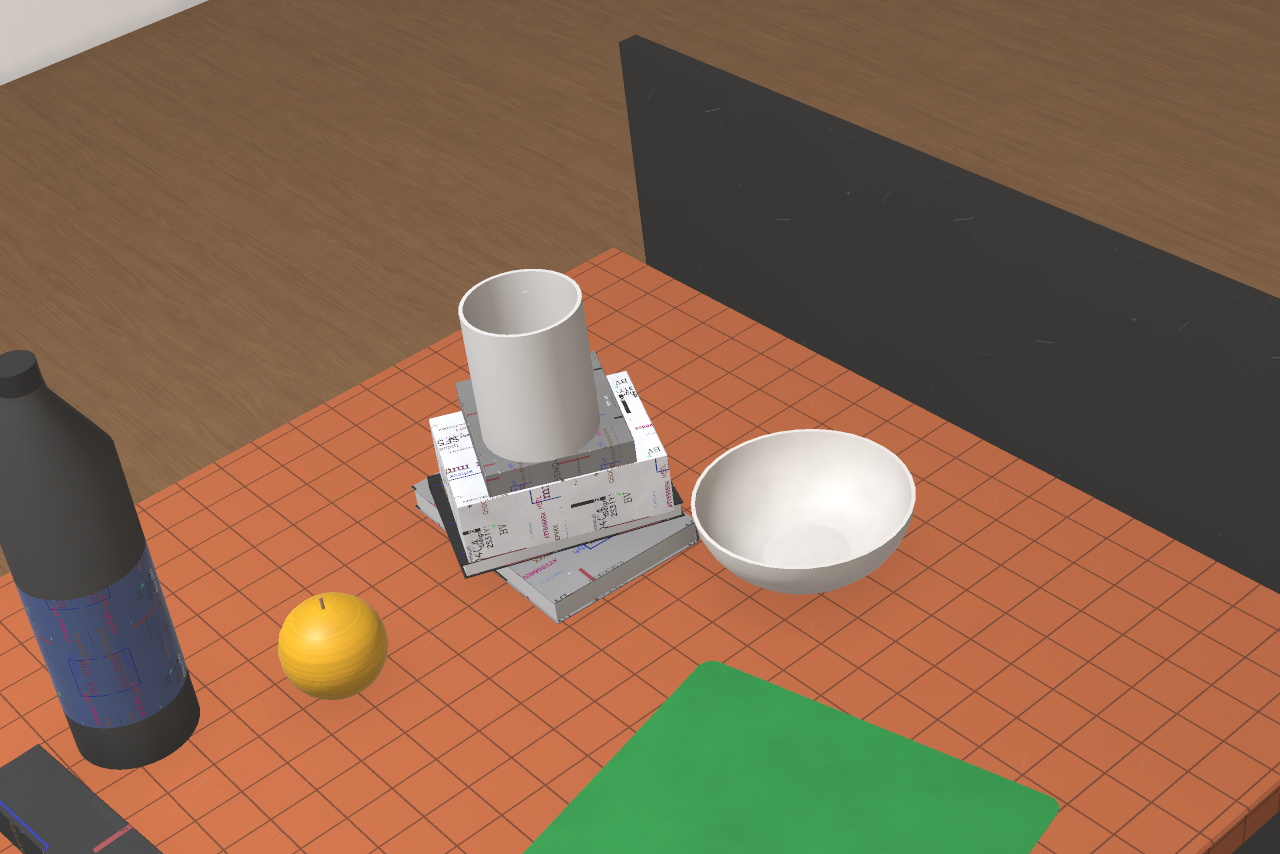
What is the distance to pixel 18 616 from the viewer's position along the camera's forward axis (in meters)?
1.555

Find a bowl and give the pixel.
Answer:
(804,509)

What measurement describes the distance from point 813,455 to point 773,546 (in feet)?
0.262

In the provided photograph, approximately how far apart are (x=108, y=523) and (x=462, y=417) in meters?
0.328

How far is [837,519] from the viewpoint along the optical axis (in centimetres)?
153.4

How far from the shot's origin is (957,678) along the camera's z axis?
1.391 metres

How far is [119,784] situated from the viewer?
139.7 cm

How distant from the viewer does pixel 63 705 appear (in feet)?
4.572

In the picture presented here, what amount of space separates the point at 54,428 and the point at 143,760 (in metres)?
0.266

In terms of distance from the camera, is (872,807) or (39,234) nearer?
(872,807)

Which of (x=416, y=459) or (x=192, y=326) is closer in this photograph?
(x=416, y=459)

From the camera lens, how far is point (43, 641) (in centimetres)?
135.1

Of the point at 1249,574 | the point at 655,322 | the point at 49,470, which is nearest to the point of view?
the point at 49,470

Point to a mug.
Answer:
(531,369)

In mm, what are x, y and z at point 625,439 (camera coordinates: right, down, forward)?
(-10, 9, 1471)

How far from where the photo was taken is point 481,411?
146.0 centimetres

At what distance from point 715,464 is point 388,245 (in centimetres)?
219.3

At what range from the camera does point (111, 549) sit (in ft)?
4.308

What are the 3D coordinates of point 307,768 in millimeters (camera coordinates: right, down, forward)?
(-226, 232, 1389)
